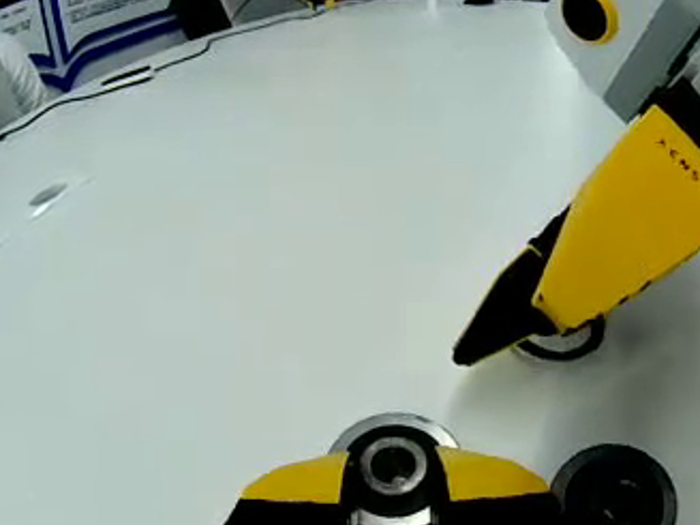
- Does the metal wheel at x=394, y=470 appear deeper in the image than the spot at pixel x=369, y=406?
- nope
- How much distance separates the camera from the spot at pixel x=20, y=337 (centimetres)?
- about 21.2 cm
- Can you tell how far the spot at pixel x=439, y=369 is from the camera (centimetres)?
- about 17.3 cm
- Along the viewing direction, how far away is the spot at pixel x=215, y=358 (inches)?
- about 7.5 in
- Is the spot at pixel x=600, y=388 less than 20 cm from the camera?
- yep
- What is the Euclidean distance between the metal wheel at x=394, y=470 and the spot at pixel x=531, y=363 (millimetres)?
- about 75 mm
